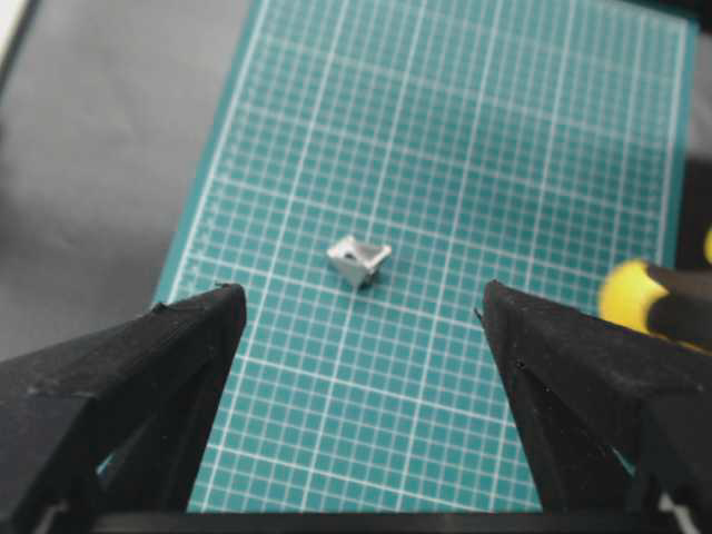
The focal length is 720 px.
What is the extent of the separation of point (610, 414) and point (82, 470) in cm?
6.6

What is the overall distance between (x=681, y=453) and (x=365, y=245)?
326mm

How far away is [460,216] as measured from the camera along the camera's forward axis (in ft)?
1.392

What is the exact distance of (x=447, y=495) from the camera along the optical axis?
384 mm

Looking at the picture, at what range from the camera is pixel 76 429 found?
80 mm

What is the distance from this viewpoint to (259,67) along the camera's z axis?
1.420ft

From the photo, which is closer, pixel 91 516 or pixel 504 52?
pixel 91 516

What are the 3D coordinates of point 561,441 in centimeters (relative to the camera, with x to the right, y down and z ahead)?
(3.6, 2.8, 12.3)

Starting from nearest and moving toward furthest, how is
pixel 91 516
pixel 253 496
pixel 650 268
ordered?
pixel 91 516 < pixel 650 268 < pixel 253 496

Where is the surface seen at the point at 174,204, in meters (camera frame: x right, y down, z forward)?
(-0.102, -0.042, 0.414)

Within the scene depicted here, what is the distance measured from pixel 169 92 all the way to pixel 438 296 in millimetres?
199

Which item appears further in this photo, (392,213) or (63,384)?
(392,213)

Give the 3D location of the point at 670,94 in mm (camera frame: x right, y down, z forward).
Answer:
(207, -119, 469)

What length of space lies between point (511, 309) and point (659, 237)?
13.68 inches

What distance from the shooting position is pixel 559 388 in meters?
0.113

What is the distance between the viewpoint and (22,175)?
1.340ft

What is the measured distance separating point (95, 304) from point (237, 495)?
130 millimetres

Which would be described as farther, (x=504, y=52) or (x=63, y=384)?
(x=504, y=52)

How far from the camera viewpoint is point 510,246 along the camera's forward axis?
425 millimetres

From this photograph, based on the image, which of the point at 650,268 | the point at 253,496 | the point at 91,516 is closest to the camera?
the point at 91,516

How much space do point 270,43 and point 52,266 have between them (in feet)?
0.598

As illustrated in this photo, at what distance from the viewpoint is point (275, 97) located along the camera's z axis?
0.429 m

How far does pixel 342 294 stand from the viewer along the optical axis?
0.405 m
